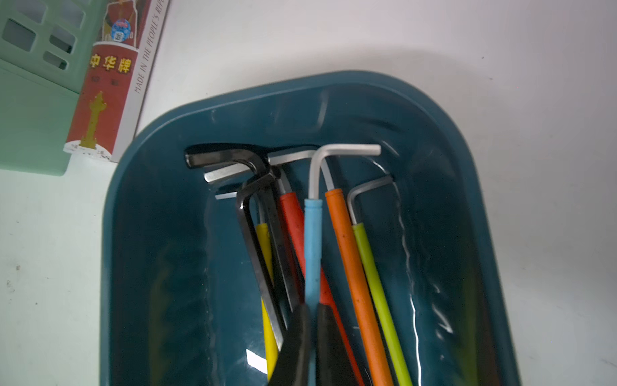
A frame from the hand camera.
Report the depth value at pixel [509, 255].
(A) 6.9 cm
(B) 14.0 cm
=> (B)
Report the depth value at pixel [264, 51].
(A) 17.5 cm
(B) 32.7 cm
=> (A)
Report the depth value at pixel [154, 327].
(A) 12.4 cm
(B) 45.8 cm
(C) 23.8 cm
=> (A)
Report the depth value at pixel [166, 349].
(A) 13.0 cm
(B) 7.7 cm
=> (A)
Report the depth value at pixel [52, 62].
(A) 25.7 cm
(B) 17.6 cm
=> (B)
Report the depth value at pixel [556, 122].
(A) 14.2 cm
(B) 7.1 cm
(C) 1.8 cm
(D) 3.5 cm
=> (A)
